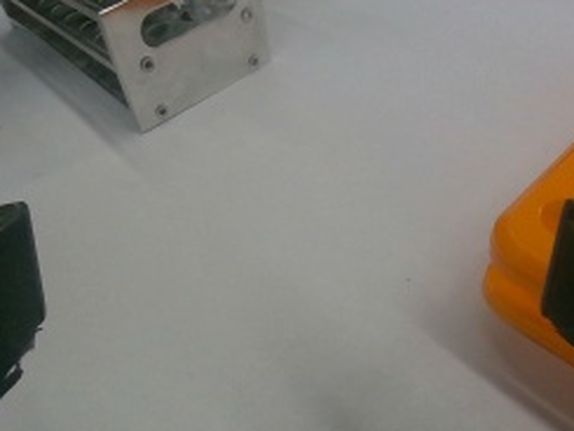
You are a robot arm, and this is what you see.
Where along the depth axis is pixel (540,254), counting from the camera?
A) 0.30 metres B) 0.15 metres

B)

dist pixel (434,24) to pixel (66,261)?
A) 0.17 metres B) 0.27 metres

B)

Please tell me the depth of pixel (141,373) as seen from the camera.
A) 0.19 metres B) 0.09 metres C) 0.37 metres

A)

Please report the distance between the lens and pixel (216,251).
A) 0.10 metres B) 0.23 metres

B)

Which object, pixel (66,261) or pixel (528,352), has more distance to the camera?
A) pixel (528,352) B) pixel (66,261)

B)

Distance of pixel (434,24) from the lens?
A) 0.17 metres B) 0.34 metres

B)

